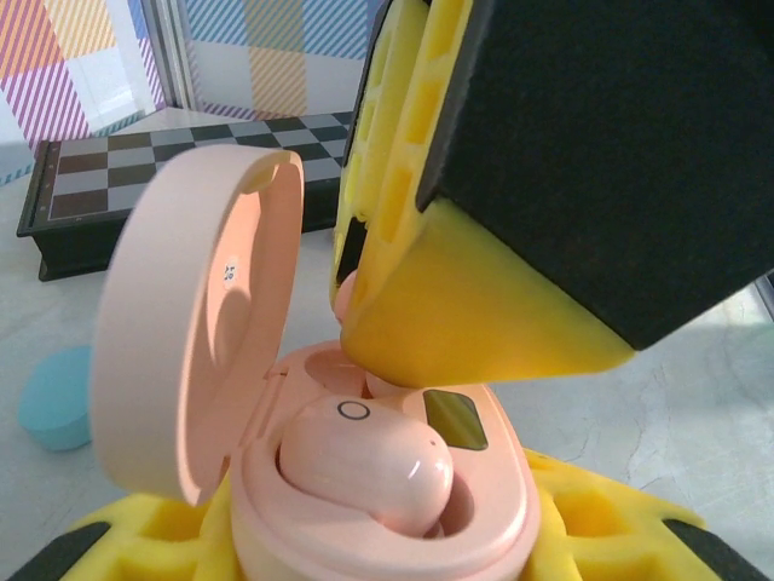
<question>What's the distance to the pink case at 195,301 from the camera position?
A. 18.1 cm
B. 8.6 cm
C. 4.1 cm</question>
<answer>C.</answer>
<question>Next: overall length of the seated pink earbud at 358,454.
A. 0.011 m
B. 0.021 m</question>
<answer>B.</answer>
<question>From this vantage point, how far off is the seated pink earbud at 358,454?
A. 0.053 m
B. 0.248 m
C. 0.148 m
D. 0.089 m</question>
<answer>A.</answer>
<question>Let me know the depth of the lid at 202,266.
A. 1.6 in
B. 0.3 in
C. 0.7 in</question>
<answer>A.</answer>
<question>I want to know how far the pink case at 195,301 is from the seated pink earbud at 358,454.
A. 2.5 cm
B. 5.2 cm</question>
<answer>A.</answer>
